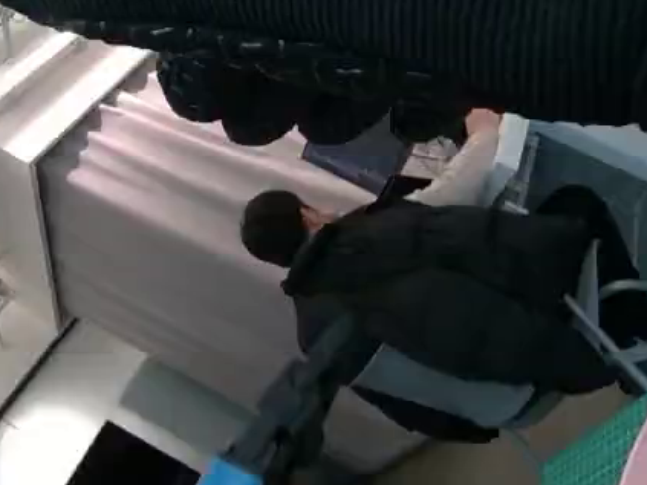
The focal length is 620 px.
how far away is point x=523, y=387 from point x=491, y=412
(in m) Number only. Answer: 0.070
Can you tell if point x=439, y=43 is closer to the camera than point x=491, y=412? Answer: yes
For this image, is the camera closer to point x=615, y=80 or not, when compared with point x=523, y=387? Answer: yes
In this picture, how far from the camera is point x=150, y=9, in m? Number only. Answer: 0.073
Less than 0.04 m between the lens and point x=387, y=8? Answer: no
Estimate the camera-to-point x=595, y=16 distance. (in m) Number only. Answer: 0.062
